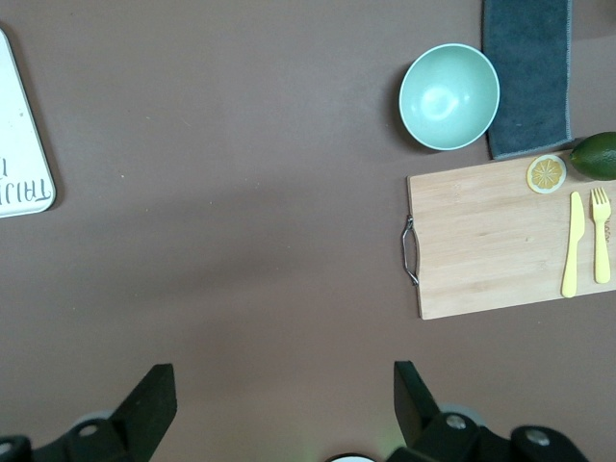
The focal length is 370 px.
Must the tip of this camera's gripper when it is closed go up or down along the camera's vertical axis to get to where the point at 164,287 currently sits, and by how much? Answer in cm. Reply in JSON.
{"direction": "down", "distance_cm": 2.8}

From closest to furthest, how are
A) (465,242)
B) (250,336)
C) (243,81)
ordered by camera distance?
(243,81)
(465,242)
(250,336)

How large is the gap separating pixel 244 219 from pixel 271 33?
0.268 m

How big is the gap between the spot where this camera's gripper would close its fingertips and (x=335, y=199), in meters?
0.422

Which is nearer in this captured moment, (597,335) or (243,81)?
(243,81)

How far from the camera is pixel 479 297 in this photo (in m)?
0.601

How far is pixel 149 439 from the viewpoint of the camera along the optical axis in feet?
0.410

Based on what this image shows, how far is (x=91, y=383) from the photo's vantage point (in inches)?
24.87

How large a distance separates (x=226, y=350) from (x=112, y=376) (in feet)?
0.667

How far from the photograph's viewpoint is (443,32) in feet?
1.700

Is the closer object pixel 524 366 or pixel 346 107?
pixel 346 107

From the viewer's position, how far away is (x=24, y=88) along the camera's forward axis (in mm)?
521

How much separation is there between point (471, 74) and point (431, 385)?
0.503 m

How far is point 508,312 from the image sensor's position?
0.616m

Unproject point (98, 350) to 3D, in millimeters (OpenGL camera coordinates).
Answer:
(-354, -198, -618)

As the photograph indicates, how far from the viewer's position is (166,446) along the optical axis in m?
0.666

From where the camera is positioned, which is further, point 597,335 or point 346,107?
point 597,335

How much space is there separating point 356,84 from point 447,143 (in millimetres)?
153

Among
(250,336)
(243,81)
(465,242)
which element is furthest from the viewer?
(250,336)

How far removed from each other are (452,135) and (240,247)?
13.96 inches

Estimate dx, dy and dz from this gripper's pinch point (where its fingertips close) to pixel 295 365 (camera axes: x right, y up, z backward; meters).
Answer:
(-0.015, -0.166, -0.469)

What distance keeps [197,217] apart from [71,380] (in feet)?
1.206

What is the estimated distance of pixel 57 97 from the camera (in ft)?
1.724

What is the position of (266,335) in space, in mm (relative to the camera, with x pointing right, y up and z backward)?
(-73, -171, -619)

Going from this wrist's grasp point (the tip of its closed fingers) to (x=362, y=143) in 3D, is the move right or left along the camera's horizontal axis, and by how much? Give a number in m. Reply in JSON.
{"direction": "right", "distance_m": 0.088}

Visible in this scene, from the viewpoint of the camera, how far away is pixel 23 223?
1.857ft

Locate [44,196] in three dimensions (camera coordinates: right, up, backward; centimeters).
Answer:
(-39.8, 5.3, -55.4)
